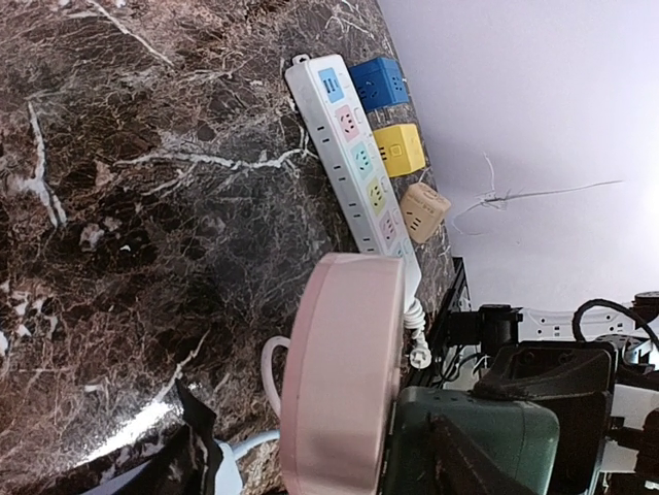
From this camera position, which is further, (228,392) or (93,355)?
(228,392)

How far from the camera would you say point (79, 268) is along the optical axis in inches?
6.20

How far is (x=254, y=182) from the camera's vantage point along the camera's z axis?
0.272 m

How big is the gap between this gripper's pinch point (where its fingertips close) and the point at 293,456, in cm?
1.8

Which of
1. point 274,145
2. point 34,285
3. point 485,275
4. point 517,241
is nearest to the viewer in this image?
point 34,285

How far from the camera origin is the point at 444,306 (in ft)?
2.053

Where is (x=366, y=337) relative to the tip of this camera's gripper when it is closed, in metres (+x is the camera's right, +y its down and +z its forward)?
(0.011, -0.027, 0.011)

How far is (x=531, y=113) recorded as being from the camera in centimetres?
57.4

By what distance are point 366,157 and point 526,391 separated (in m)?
0.294

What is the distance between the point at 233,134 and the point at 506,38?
600 millimetres

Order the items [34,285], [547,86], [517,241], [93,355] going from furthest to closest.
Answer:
1. [517,241]
2. [547,86]
3. [93,355]
4. [34,285]

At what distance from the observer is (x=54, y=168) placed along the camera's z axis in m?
0.147

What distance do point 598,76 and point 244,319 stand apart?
2.384ft

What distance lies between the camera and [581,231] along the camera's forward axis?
613mm

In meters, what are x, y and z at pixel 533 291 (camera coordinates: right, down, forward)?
(0.502, 0.099, 0.726)

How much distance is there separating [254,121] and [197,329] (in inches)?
6.70

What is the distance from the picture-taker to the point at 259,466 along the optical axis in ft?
0.788

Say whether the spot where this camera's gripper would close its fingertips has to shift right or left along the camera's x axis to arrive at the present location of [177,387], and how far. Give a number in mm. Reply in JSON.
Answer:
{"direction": "left", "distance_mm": 92}

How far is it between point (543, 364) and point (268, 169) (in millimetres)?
245

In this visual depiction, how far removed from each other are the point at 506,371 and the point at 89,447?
0.725 ft

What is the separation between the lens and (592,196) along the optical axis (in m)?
0.572

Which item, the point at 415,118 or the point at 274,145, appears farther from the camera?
the point at 415,118

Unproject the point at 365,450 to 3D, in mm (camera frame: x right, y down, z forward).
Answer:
(13, 60, 94)

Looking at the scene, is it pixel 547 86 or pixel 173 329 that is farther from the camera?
pixel 547 86

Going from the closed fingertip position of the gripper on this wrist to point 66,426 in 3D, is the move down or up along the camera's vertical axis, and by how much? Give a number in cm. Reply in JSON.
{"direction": "down", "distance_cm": 3.9}

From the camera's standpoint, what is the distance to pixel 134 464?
0.163 m

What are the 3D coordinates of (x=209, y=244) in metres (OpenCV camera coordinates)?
(-0.075, -0.003, 0.231)
